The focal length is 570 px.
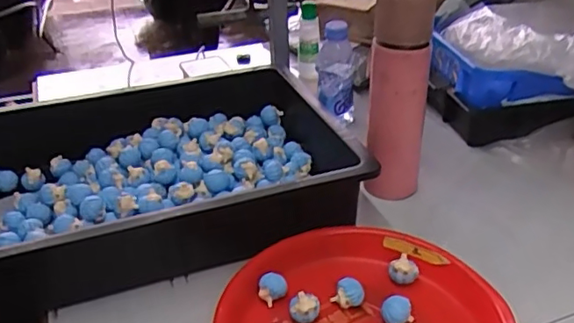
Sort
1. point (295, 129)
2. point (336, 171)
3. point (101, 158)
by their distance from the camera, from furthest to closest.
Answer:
point (295, 129), point (101, 158), point (336, 171)

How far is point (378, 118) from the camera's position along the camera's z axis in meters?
0.638

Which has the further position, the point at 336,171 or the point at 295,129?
the point at 295,129

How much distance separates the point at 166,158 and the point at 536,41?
1.622ft

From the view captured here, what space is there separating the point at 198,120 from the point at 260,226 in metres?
0.217

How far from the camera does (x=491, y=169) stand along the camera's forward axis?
0.748 m

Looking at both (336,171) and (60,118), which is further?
(60,118)

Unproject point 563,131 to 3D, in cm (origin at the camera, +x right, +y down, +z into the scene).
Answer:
(37.9, -4.1, 77.8)

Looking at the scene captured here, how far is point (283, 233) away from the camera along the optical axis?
2.006ft

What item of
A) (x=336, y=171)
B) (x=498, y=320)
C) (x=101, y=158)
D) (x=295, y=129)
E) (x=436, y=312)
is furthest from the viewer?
(x=295, y=129)

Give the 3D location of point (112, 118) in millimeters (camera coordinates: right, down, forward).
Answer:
(-231, -58, 754)

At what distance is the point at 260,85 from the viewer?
0.798 meters

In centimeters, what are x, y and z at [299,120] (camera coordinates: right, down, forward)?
(1.8, -5.8, 81.0)

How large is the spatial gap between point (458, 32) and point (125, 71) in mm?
603

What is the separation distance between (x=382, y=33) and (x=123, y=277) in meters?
0.372

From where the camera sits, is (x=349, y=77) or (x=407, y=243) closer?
(x=407, y=243)

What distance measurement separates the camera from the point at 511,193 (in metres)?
0.706

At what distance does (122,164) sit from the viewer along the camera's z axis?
714 millimetres

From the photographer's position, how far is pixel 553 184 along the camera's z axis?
2.350ft

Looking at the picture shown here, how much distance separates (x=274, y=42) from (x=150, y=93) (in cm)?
25.1

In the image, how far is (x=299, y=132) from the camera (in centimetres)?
81.2

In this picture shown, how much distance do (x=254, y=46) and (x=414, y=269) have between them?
0.682 meters

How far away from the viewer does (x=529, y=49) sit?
74.0 centimetres
